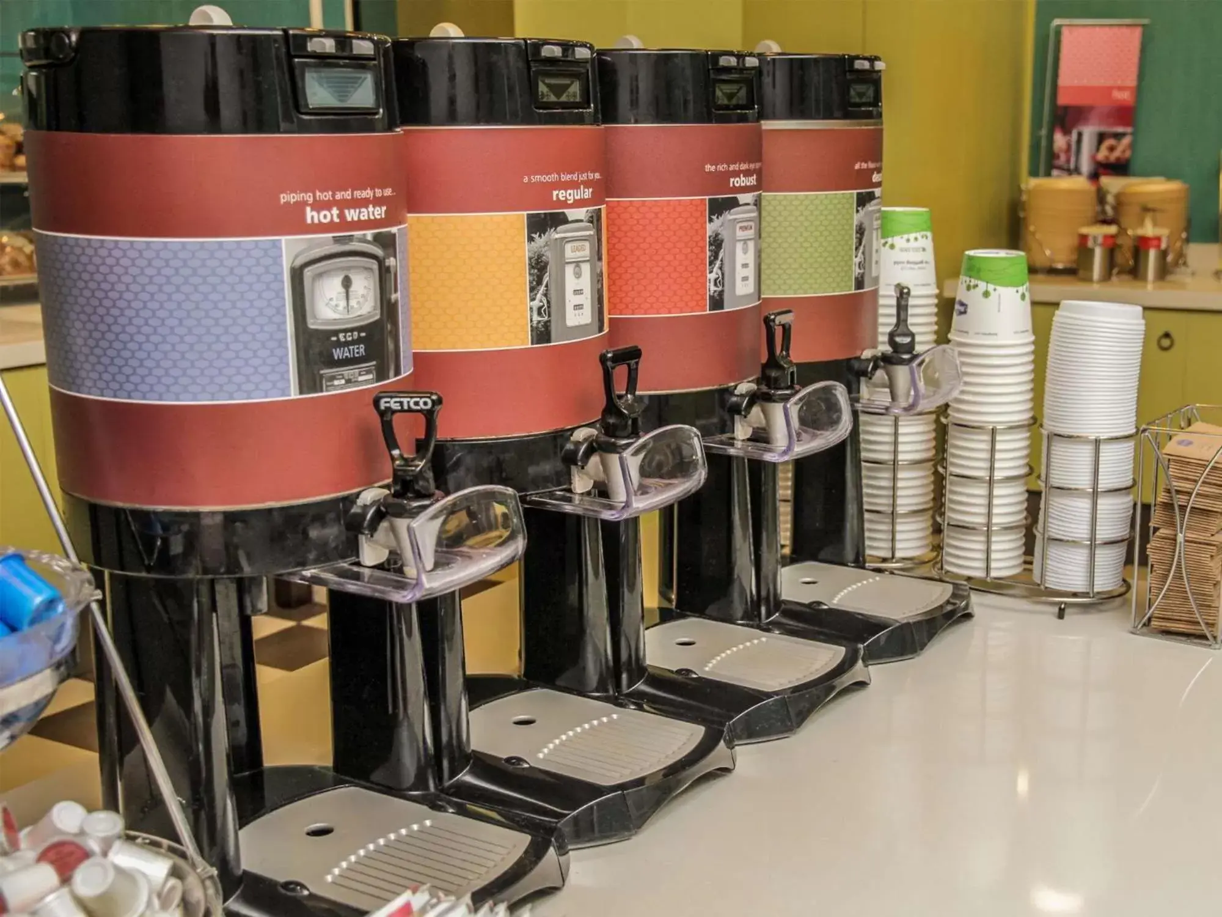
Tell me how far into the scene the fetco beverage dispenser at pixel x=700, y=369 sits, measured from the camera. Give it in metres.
1.772
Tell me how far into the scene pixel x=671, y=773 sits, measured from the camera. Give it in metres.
1.605
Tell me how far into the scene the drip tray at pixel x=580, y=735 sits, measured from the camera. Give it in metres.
1.673
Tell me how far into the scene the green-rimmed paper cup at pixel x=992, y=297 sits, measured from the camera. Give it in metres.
2.116
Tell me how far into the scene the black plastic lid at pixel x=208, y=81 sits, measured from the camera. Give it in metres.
1.355
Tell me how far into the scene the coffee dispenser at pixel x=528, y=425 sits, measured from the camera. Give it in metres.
1.607
